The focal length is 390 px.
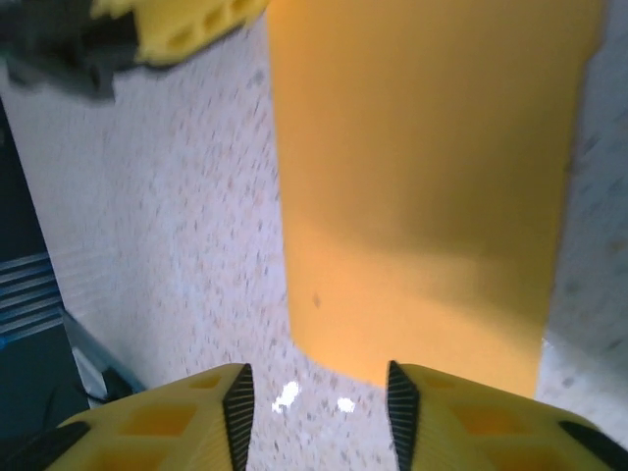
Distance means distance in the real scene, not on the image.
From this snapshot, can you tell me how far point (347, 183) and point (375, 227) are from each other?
0.017m

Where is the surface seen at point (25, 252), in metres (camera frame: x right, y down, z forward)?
(-0.433, 0.020, 0.566)

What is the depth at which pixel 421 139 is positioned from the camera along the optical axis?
107mm

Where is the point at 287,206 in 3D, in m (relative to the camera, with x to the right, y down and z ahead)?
(-0.011, -0.013, 0.154)

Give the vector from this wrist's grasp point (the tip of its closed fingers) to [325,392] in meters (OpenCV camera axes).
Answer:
(0.003, 0.033, 0.078)

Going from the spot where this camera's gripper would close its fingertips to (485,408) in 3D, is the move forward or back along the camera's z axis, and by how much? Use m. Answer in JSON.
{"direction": "back", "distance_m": 0.024}

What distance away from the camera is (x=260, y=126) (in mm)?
153

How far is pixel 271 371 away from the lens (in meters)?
0.199

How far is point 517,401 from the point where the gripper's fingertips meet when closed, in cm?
4.3

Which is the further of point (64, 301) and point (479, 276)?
point (64, 301)

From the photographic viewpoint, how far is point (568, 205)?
0.086 meters

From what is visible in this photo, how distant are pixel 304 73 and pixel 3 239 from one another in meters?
0.614

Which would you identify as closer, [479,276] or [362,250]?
[479,276]

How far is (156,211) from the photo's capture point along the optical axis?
24.6 cm

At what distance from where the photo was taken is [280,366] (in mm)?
192

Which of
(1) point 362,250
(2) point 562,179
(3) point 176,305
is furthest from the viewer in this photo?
(3) point 176,305

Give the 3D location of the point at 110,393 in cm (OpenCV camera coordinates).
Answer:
(-24.5, 18.5, 45.5)

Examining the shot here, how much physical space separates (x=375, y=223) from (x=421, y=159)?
2.7cm

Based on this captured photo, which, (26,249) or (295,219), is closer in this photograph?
(295,219)

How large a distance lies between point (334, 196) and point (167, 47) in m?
0.070

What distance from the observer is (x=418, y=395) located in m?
0.071

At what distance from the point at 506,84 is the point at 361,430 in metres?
0.139

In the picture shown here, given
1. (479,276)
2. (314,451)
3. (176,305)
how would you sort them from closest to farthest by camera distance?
(479,276)
(314,451)
(176,305)

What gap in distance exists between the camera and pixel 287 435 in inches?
8.12

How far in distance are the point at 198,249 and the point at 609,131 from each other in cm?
19.1

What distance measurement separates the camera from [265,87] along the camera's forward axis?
14.5cm

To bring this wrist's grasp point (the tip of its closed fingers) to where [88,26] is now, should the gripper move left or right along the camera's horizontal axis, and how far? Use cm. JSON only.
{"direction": "left", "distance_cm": 5.6}
